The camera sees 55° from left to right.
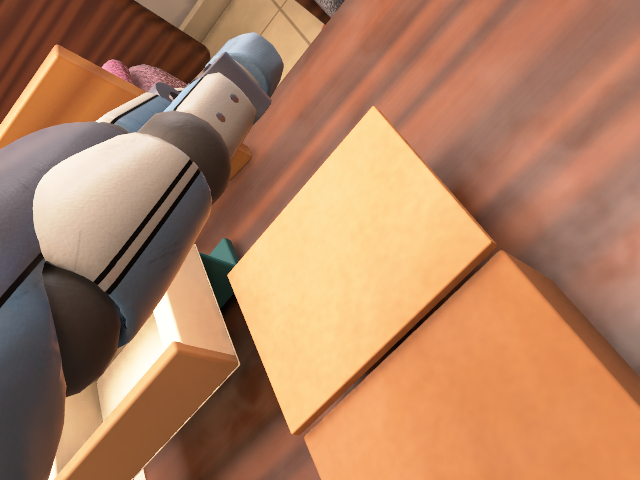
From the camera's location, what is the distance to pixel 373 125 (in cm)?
31.4

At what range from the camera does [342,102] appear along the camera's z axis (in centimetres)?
42.6

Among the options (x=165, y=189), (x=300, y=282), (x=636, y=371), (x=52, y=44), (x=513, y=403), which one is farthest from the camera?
(x=52, y=44)

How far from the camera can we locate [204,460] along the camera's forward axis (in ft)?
1.348

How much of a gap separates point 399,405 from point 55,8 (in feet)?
5.324

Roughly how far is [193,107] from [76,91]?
12.65 inches

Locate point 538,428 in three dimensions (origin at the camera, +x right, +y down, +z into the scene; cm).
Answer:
(7.8, 6.7, 21.8)

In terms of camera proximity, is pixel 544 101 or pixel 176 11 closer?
pixel 544 101

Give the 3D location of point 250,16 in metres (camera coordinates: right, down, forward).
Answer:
(-0.243, -0.781, 2.140)

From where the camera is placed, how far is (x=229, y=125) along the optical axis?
0.376 ft

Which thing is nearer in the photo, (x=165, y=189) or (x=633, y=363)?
(x=165, y=189)

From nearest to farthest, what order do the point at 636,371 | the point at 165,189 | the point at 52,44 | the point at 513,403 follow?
the point at 165,189 < the point at 513,403 < the point at 636,371 < the point at 52,44

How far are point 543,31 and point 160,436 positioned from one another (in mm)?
307

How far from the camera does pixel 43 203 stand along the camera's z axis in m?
0.082

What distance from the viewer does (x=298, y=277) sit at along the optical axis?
31.7 centimetres

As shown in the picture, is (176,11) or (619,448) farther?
(176,11)

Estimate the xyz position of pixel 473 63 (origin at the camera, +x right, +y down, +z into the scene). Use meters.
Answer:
(0.089, -0.103, 0.356)

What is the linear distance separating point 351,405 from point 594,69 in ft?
0.661

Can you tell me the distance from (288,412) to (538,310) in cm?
12.9

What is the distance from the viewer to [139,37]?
1.692 m

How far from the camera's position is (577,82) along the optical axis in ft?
1.004

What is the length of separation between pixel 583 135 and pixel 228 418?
0.277m

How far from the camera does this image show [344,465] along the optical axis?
0.887 feet
